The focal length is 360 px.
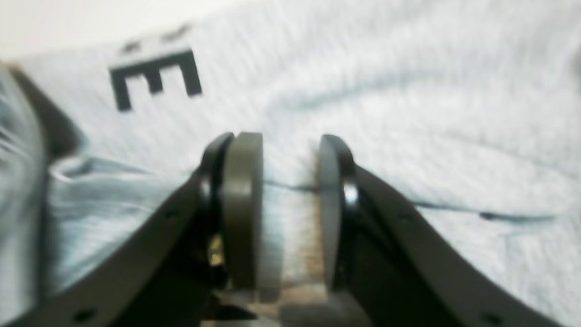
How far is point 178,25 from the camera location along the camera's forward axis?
0.570 ft

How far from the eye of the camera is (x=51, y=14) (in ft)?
0.616

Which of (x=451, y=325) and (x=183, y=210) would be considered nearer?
(x=451, y=325)

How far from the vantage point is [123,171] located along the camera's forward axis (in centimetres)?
15.8

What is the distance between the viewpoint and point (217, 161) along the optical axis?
0.125 metres

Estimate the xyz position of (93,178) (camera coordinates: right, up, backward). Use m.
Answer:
(-0.086, -0.006, -0.156)

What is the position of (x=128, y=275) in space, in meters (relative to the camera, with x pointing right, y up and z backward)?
(-0.037, -0.026, -0.081)

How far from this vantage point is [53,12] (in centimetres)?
18.8

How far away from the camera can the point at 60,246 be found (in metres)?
0.159

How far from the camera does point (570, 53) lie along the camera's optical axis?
0.160m

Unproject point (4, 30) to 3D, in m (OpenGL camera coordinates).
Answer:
(-0.149, 0.069, -0.191)

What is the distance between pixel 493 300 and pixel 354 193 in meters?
0.052

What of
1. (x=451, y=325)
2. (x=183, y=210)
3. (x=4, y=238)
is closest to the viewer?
(x=451, y=325)

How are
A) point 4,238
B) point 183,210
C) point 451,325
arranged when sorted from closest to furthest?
point 451,325 < point 183,210 < point 4,238

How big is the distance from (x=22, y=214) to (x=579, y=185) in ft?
0.768

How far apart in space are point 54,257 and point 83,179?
0.039 meters

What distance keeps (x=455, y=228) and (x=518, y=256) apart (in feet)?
0.091

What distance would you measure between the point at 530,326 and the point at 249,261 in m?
0.080

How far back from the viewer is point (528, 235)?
0.481ft

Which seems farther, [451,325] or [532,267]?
[532,267]

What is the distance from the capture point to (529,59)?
16.1cm

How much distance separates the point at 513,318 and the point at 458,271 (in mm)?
16

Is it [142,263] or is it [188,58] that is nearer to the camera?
[142,263]
